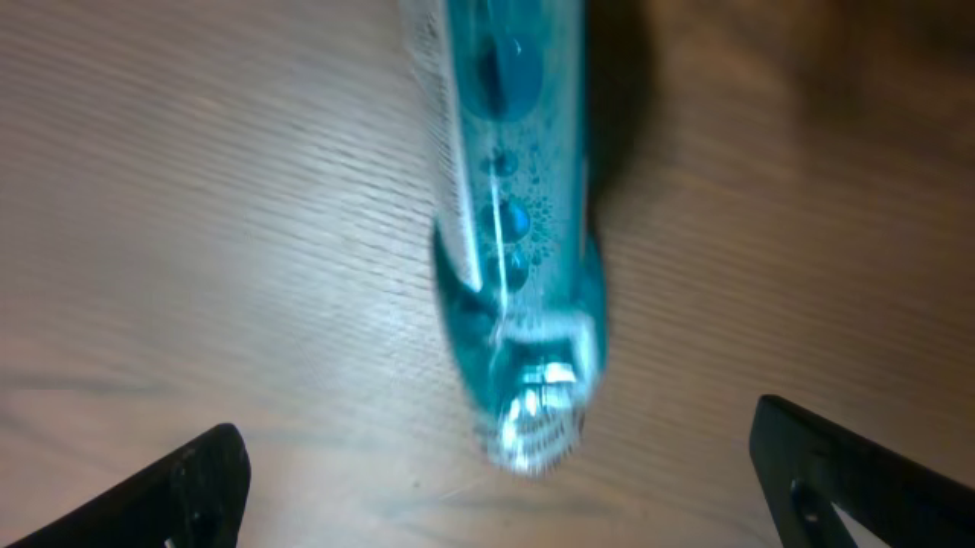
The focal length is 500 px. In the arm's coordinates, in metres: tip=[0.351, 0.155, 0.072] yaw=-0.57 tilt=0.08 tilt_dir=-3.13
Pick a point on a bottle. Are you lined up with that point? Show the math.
Bottle: at (495, 47)
Going straight down, the gripper lands at: (497, 304)
Gap right in the image ≈ -0.002 m
Gap up in the image ≈ 0.069 m
Image right, in the arm's axes = (cos(yaw), sin(yaw)) = (cos(-0.57), sin(-0.57)) = (0.842, -0.540)
Image up, in the arm's axes = (-sin(yaw), cos(yaw)) = (0.540, 0.842)
Move = gap right × image right + gap up × image up = -0.002 × (0.842, -0.540) + 0.069 × (0.540, 0.842) = (0.036, 0.059) m
Goal = tip + move = (0.351, 0.155) + (0.036, 0.059) = (0.387, 0.214) m
Distance to move = √(0.036² + 0.059²) = 0.069 m
Lined up (within 0.02 m)? 0.069 ≥ 0.02, so no
